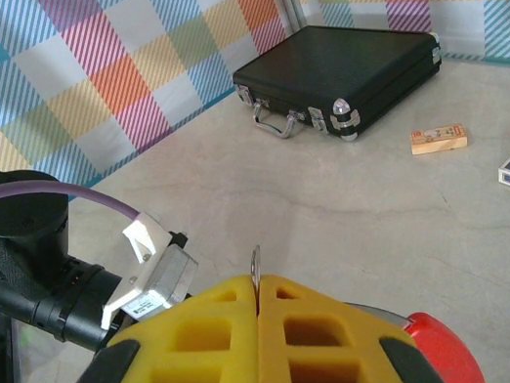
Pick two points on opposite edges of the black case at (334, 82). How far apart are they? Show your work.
Real span ~ 30.8 cm
Edge pixels: (233, 78), (416, 87)
Span in pixels = sqrt((416 - 233)**2 + (87 - 78)**2) = 183 px
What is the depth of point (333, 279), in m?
0.366
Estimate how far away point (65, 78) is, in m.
0.688
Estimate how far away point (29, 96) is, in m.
0.666
